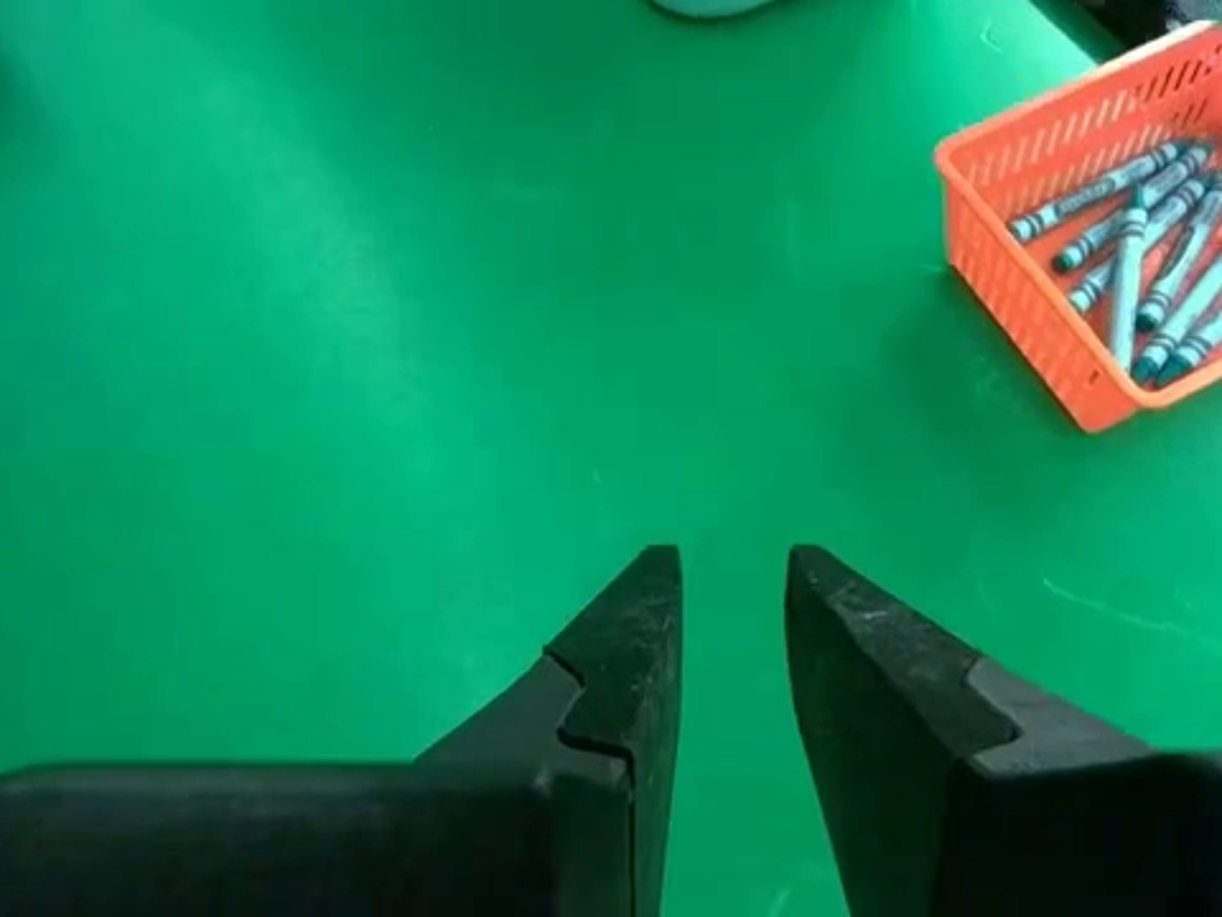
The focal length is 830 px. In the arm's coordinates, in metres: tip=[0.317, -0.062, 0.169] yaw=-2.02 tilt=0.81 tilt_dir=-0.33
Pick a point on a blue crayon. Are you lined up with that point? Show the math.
Blue crayon: at (1195, 238)
Spot straight below the gripper: (773, 742)
Error right in the image ≈ 0.167 m
Error up in the image ≈ 0.175 m
Image right, in the arm's axes = (cos(yaw), sin(yaw)) = (cos(-2.02), sin(-2.02)) = (-0.434, -0.901)
Image up, in the arm's axes = (-sin(yaw), cos(yaw)) = (0.901, -0.434)
Move = error right × image right + error up × image up = 0.167 × (-0.434, -0.901) + 0.175 × (0.901, -0.434) = (0.085, -0.226) m
Target = tip + move = (0.317, -0.062) + (0.085, -0.226) = (0.402, -0.288) m
Length of the move = √(0.085² + (-0.226)²) = 0.241 m
Lined up (within 0.02 m)? 0.241 ≥ 0.02, so no
